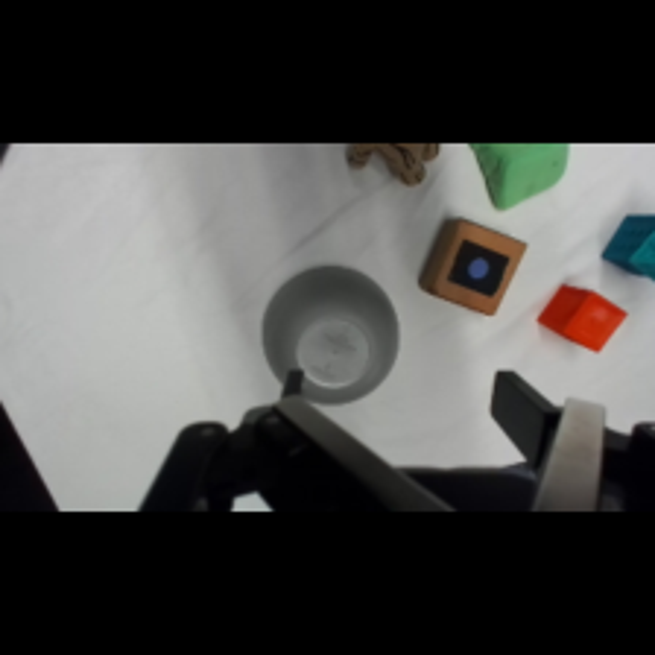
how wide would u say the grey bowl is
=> approximately 16.3 cm
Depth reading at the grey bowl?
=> approximately 38.3 cm
